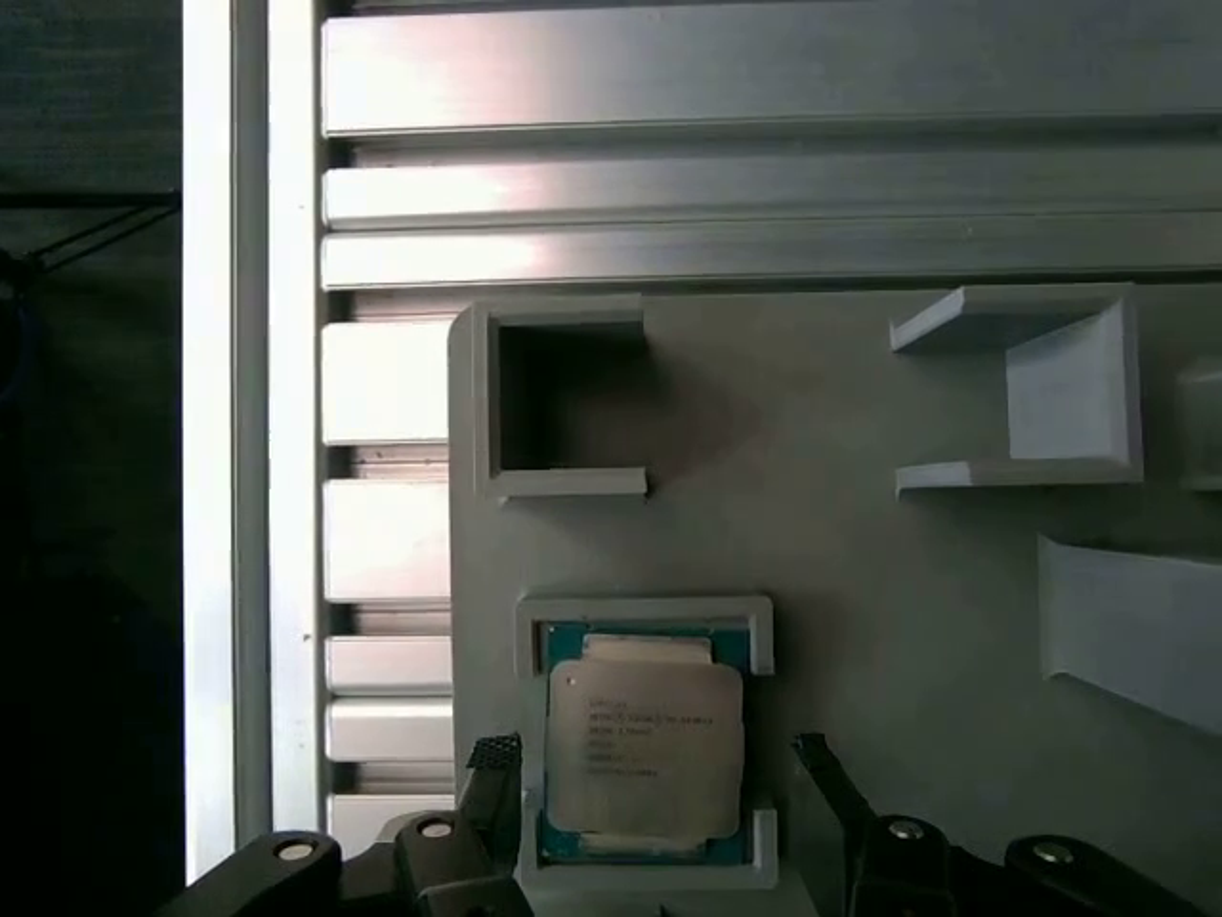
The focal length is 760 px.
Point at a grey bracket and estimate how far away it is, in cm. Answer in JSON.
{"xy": [1066, 335], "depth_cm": 15.7}
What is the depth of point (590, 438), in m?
0.18
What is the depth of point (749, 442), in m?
0.18
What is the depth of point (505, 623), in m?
0.18
